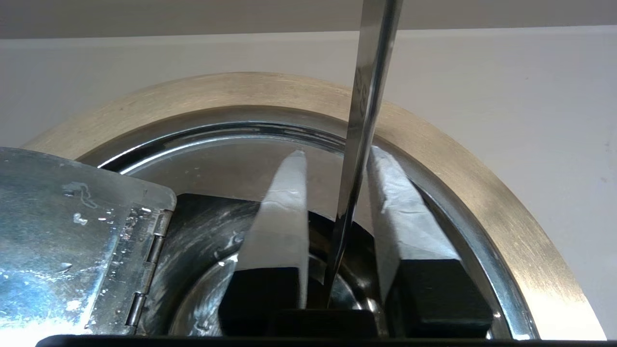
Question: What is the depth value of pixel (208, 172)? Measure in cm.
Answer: 17.1 cm.

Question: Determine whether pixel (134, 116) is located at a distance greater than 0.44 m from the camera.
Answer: Nope.

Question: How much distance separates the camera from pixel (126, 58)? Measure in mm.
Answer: 213 mm.

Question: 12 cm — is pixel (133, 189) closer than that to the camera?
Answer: Nope.

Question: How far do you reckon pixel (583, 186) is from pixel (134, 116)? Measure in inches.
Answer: 10.3 in.

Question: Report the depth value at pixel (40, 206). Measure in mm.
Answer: 132 mm.

